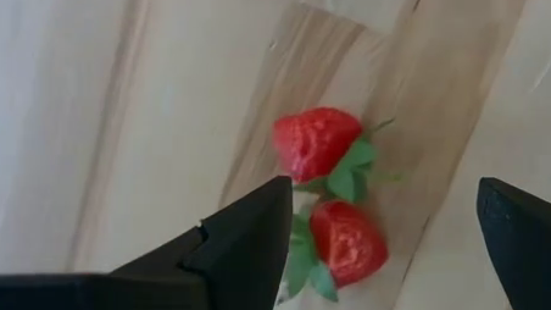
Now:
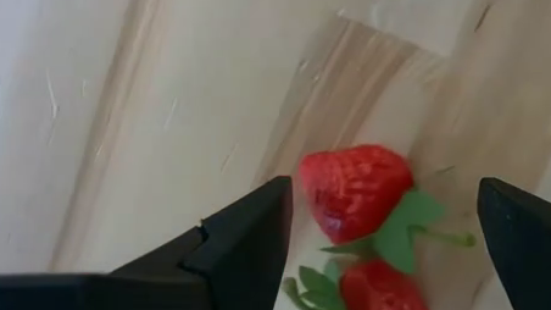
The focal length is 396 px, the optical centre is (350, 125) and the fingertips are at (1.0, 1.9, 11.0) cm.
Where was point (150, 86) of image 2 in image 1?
[148, 71]
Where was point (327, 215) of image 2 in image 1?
[291, 163]
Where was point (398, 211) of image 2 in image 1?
[346, 156]
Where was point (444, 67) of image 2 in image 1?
[388, 43]
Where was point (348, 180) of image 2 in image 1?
[305, 135]
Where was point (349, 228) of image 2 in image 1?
[307, 171]
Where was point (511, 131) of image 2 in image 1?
[446, 91]
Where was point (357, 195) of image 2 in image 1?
[313, 146]
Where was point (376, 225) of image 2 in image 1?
[329, 168]
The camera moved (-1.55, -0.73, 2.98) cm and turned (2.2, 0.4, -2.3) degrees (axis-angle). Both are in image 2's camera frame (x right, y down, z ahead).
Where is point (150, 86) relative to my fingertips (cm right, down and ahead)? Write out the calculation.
Match in image 1: (148, 71)
Lens distortion: small
Without the rotation = (148, 71) rotated by (-2.2, -0.4, 2.3) degrees = (148, 78)
Parallax in y = 78 - 86 = -8 px, too small to triangulate
Estimated depth ≈ 13.0 cm
Right of the camera = (x - centre x) × depth / focal length = (150 - 350) × 13.0 / 396 = -6.6 cm
Down from the camera = (y - centre y) × depth / focal length = (86 - 125) × 13.0 / 396 = -1.3 cm
Offset = (right, down, depth) - fingertips = (-6.6, -1.3, 13.0) - (1.0, 1.9, 11.0) = (-7.6, -3.2, 2.0) cm
Between the fingers? no
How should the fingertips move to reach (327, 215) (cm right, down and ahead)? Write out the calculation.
Match in image 1: (291, 163)
Lens distortion: small
Without the rotation = (291, 163) rotated by (-2.2, -0.4, 2.3) degrees = (286, 176)
Parallax in x = 286 - 327 = -41 px
Pixels from centre = 286 - 350 = -64 px
Depth = (focal length × move right - pixels from centre × move ahead) / parallax = (396 × (-1.55) - (-64) × 2.98) / (-41) = (-613.8 - (-190.72)) / (-41) = -423.08 / (-41) = 10.3 cm
Right of the camera = (x - centre x) × depth / focal length = (327 - 350) × 10.3 / 396 = -0.6 cm
Down from the camera = (y - centre y) × depth / focal length = (215 - 125) × 10.3 / 396 = 2.3 cm
Offset = (right, down, depth) - fingertips = (-0.6, 2.3, 10.3) - (1.0, 1.9, 11.0) = (-1.6, 0.4, -0.7) cm
Between the fingers? yes
